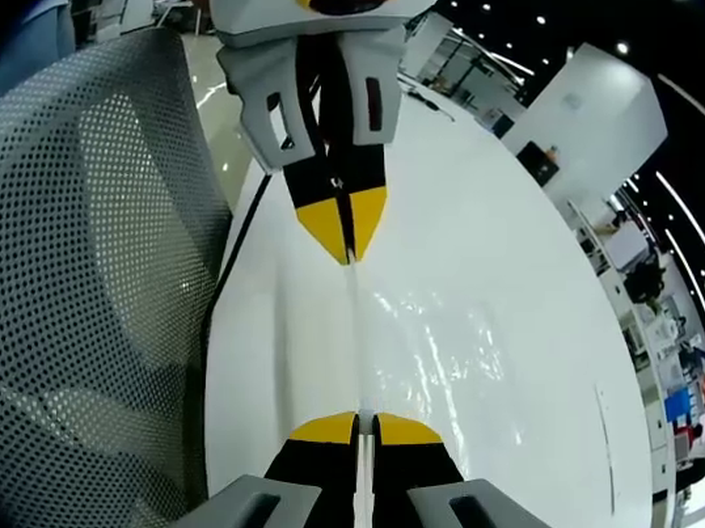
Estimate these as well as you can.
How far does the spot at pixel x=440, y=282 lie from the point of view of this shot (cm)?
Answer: 28.3
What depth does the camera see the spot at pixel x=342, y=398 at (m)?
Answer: 0.166
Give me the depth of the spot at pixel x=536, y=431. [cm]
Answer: 21.2
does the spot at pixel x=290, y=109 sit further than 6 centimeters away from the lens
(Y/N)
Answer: Y.
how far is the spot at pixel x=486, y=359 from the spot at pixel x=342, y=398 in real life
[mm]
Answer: 163
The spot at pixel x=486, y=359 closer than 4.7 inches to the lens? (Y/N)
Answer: N.
